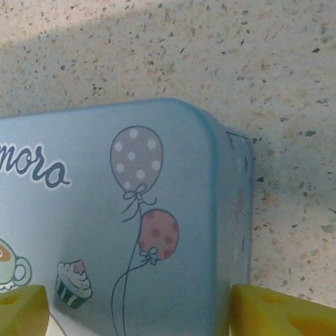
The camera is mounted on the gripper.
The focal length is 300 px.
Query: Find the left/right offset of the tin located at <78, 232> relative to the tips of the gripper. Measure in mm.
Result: Left by 17 mm.
